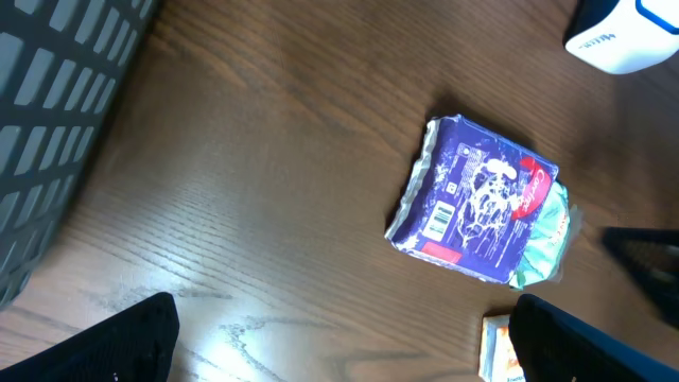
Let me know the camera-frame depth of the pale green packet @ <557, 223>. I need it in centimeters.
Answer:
35.2 centimeters
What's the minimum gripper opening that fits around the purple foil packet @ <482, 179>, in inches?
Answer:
4.7 inches
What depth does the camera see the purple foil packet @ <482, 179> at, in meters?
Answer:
0.300 meters
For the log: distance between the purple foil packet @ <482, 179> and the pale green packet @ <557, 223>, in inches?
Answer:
4.7 inches
